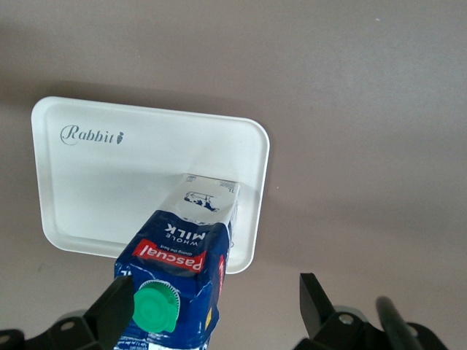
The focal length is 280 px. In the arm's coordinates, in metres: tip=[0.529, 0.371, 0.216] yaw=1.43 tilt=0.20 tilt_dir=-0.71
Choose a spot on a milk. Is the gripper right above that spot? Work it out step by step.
Milk: pixel (182, 277)
Going straight down, the gripper lands at: (242, 177)
Error right in the picture ≈ -0.029 m
Error up in the picture ≈ -0.018 m
Picture right, in the arm's axes = (cos(yaw), sin(yaw)) = (cos(1.43), sin(1.43)) = (0.140, 0.990)
Picture up, in the arm's axes = (-sin(yaw), cos(yaw)) = (-0.990, 0.140)
Move = error right · picture right + error up · picture up = -0.029 · (0.140, 0.990) + (-0.018) · (-0.990, 0.140) = (0.014, -0.031) m
Target = tip + move = (0.529, 0.371) + (0.014, -0.031) = (0.543, 0.340) m
Distance to move = √(0.014² + (-0.031)²) = 0.034 m
Lined up (within 0.02 m)? 0.034 ≥ 0.02, so no
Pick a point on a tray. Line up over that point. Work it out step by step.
Tray: pixel (109, 189)
Going straight down, the gripper lands at: (242, 177)
Error right in the picture ≈ -0.183 m
Error up in the picture ≈ -0.020 m
Picture right, in the arm's axes = (cos(yaw), sin(yaw)) = (cos(1.43), sin(1.43)) = (0.140, 0.990)
Picture up, in the arm's axes = (-sin(yaw), cos(yaw)) = (-0.990, 0.140)
Move = error right · picture right + error up · picture up = -0.183 · (0.140, 0.990) + (-0.020) · (-0.990, 0.140) = (-0.006, -0.184) m
Target = tip + move = (0.529, 0.371) + (-0.006, -0.184) = (0.523, 0.187) m
Distance to move = √((-0.006)² + (-0.184)²) = 0.184 m
Lined up already (within 0.02 m)? 0.184 ≥ 0.02, so no
